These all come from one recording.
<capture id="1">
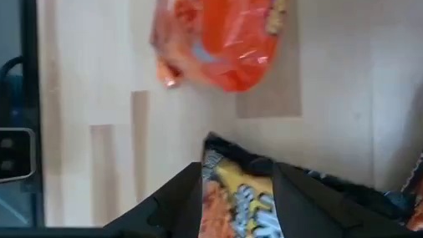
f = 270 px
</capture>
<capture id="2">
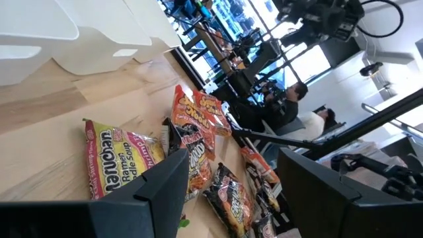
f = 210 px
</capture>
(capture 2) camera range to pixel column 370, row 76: 288 cm
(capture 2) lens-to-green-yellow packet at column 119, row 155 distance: 24 cm
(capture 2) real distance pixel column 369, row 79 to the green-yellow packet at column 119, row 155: 354 cm
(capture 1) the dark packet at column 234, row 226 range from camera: 16 cm
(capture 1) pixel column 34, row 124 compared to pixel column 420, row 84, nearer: pixel column 420, row 84
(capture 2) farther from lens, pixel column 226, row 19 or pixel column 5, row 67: pixel column 226, row 19
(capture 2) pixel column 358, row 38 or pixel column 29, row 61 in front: pixel column 29, row 61
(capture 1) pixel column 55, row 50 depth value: 25 cm
